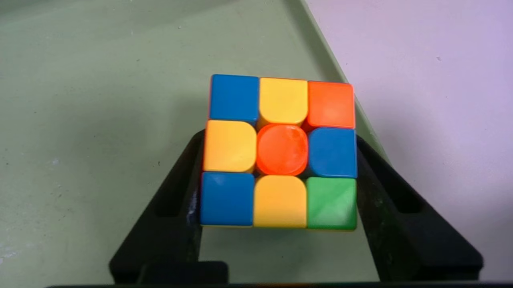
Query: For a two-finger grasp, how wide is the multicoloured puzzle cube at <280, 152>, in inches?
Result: Just about 2.3 inches.
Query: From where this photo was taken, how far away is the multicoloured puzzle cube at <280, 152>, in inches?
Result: Approximately 3.9 inches.
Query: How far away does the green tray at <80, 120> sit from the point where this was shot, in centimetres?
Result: 14.4 centimetres.
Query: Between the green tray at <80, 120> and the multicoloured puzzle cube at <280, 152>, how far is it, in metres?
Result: 0.118 metres or so.
